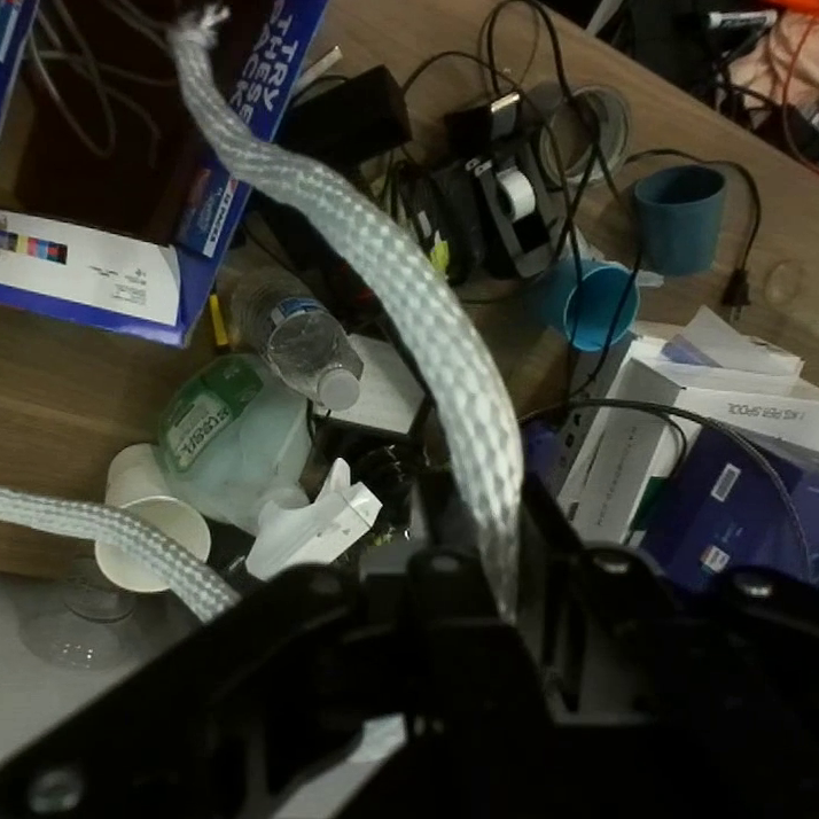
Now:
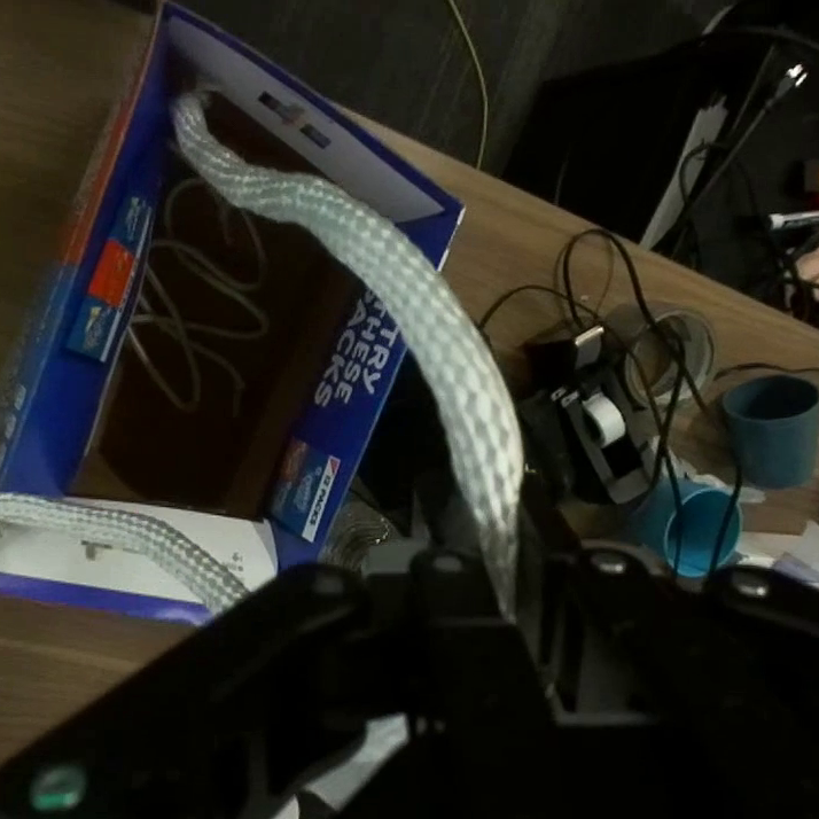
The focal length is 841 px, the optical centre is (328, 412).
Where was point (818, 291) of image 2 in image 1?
[748, 98]
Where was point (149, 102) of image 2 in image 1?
out of view
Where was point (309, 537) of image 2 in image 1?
[208, 253]
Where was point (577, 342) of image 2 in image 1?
[493, 109]
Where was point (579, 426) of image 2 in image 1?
[492, 198]
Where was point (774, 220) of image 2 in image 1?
[713, 19]
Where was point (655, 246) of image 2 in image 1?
[594, 35]
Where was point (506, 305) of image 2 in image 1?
[428, 72]
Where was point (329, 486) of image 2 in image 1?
[228, 204]
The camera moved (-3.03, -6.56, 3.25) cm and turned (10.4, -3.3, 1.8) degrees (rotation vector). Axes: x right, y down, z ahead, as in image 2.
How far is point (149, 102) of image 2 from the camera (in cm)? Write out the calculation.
In image 1: out of view, so can't triangulate
Depth ≈ 36.9 cm
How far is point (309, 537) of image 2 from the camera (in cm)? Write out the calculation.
In image 1: (208, 253)
Lens distortion: small
With the camera's turn undone = (208, 253) rotated by (-10.4, 3.3, -1.8) degrees = (256, 411)
Parallax in y = 411 - 537 = -126 px
Pixels from centre = 411 - 412 = -1 px
Depth = (focal length * move down - pixels from centre * move ahead) / parallax = (841 * (-6.56) - (-1) * 3.25) / (-126) = (-5516.96 - (-3.25)) / (-126) = -5513.71 / (-126) = 43.8 cm
